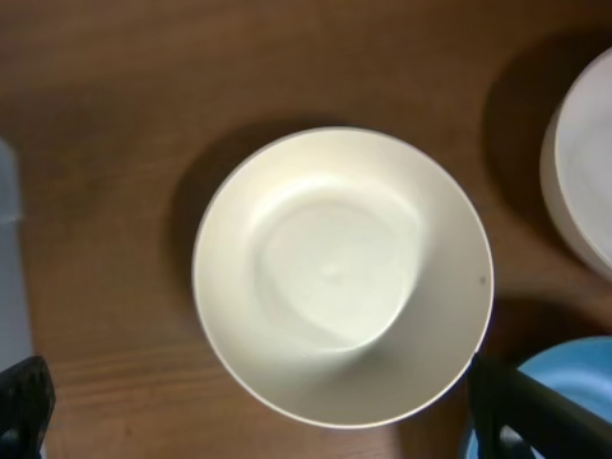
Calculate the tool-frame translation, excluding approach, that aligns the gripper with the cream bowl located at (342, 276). It's 7.1cm to the right and 9.8cm down.
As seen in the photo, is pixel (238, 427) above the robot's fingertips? No.
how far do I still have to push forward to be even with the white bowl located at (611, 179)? The white bowl located at (611, 179): 24.9cm.
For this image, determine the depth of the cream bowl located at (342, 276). 32.5cm, roughly.
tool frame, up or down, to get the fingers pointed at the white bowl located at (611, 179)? You'd move down.
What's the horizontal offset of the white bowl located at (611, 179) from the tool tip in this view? Around 29.1cm to the right.
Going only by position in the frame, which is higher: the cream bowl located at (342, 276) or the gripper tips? The cream bowl located at (342, 276) is higher in the frame.
